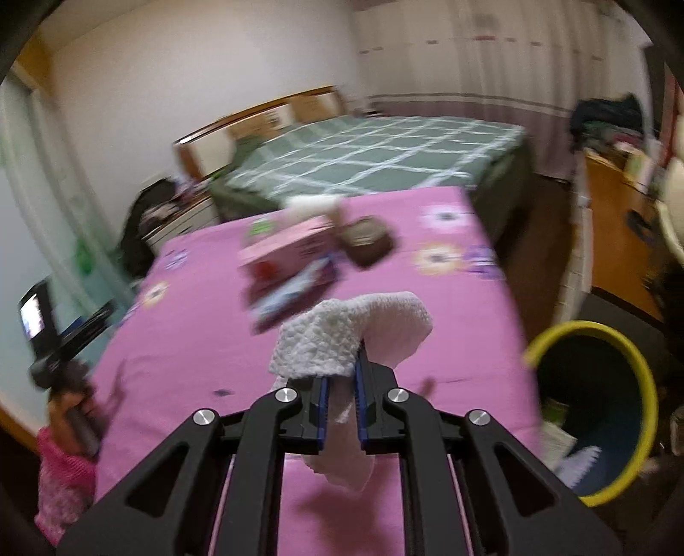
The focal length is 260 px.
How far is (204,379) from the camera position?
248 mm

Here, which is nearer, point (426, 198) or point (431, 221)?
point (431, 221)

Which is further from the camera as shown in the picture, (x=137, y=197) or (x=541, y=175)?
(x=541, y=175)

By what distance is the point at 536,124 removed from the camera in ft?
5.422

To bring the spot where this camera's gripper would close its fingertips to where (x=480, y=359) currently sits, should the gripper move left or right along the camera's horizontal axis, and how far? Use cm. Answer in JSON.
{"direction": "right", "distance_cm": 12.2}

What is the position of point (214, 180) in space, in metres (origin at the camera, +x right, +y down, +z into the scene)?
(-1.013, -0.807, 1.860)

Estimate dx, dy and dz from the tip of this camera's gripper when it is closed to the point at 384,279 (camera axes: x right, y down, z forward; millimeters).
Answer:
(52, -38, 172)

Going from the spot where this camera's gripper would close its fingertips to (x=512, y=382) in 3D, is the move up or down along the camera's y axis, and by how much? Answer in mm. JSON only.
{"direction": "down", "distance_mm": 50}

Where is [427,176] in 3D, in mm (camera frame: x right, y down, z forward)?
(327, -383, 882)

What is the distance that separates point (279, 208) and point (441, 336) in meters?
1.014

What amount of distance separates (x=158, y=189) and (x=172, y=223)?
314 mm

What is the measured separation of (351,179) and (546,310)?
114.3 cm

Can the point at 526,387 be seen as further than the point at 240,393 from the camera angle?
No

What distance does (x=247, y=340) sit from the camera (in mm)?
278

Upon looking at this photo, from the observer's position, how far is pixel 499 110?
1870mm

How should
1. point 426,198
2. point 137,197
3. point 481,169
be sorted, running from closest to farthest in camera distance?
1. point 426,198
2. point 481,169
3. point 137,197

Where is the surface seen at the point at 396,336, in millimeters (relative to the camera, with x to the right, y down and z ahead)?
(27, 27, 123)

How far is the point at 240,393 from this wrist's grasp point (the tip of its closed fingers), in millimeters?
158

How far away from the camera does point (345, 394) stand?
0.094 metres

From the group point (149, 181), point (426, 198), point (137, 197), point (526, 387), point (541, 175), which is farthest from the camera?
point (541, 175)

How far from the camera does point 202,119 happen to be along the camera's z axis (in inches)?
70.40

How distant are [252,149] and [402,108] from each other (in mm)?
1985

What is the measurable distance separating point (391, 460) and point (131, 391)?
33.1cm

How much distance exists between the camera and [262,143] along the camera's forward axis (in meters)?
1.883

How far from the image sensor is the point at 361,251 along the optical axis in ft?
1.052

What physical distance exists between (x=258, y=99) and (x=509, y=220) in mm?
2462

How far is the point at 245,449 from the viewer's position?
51 millimetres
